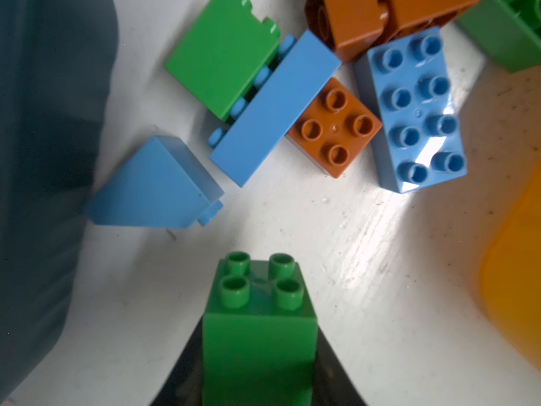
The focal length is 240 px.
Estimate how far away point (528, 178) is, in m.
0.128
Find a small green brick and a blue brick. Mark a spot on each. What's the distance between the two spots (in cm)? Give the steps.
Small green brick: at (509, 24), depth ≈ 10.3 cm
Blue brick: at (162, 191), depth ≈ 10.9 cm
Gap in the image plane ≈ 16.3 cm
Depth gap = 10.9 − 10.3 = 0.6 cm
Straight-line distance = √(gap in the image plane² + depth gap²) = √(16.3² + 0.6²) = 16.3 cm
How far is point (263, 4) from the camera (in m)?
0.127
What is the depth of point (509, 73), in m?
0.123
